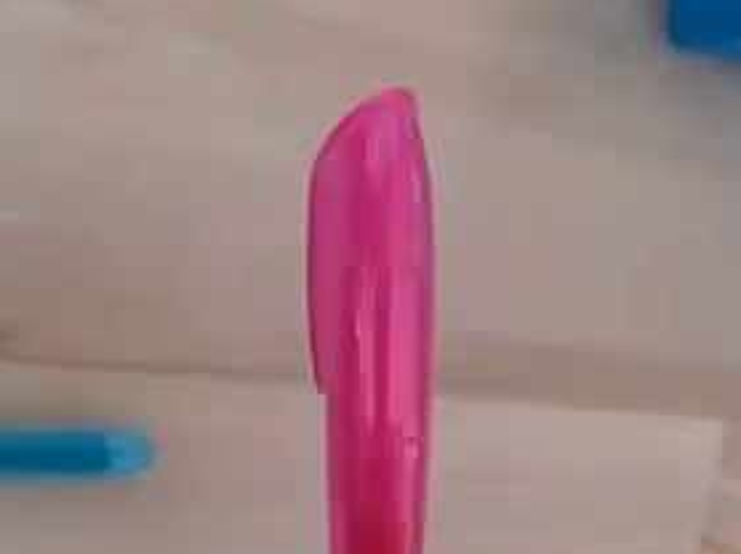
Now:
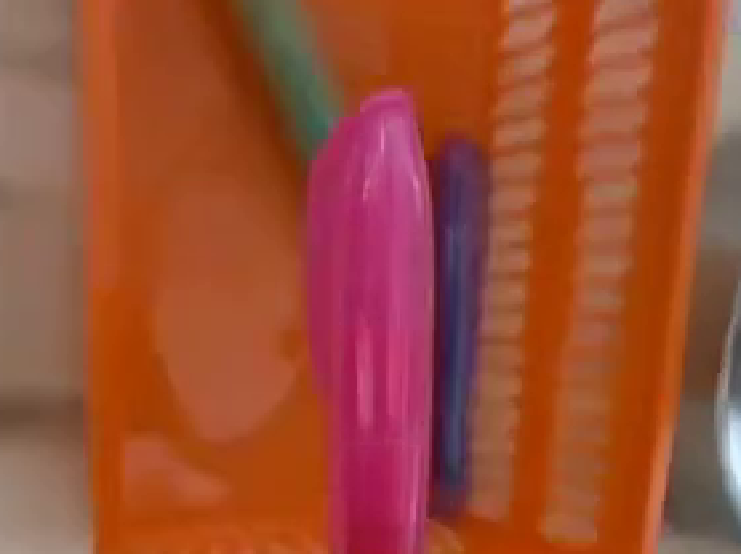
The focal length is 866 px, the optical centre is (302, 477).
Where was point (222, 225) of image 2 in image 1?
out of view
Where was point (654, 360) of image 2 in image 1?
out of view
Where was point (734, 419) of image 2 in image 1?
out of view
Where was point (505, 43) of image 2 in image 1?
out of view
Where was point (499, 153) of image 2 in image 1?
out of view
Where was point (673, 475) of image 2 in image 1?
out of view
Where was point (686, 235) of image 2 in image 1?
out of view
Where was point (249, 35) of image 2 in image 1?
out of view
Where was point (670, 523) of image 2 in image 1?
out of view
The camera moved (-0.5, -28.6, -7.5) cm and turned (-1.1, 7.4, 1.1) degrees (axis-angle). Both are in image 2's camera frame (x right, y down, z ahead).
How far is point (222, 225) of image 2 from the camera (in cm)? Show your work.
Same point in image 1: out of view, so can't triangulate
Depth by eye ≈ 17.7 cm
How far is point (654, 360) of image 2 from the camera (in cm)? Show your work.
Same point in image 1: out of view, so can't triangulate
Depth by eye ≈ 16.7 cm
